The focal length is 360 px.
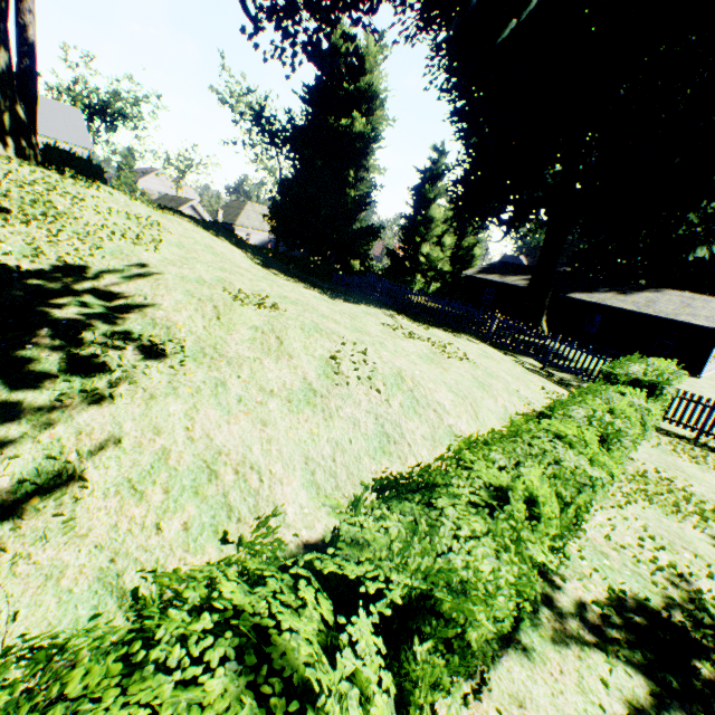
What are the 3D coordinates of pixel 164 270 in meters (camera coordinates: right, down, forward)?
(-4.27, -1.92, 7.91)

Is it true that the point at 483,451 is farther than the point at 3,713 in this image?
Yes

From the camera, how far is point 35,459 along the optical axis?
12.5 feet

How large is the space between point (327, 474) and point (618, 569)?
14.2ft

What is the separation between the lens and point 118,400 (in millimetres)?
4664

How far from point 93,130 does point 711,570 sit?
239ft

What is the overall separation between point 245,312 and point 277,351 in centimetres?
124

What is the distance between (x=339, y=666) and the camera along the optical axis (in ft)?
4.91

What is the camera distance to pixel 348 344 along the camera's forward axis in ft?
24.7

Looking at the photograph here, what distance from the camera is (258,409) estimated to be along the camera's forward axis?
5.44 m

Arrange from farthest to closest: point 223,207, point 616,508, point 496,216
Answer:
point 223,207 → point 496,216 → point 616,508

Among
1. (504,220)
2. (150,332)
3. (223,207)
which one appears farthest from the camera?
(223,207)

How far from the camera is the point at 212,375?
5.57 meters

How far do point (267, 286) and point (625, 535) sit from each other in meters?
9.32

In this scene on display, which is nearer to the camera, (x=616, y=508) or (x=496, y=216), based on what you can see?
(x=616, y=508)

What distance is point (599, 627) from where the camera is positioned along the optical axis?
158 inches

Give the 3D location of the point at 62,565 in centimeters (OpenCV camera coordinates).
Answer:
(-269, 189, 325)

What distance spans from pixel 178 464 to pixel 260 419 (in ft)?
4.18

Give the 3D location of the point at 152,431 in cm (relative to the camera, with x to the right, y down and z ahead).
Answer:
(-258, 93, 449)

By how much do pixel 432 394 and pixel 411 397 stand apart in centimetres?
69

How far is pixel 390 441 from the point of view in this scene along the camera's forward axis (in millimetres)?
6129

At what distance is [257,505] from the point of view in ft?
14.6

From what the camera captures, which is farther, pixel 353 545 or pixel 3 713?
pixel 353 545
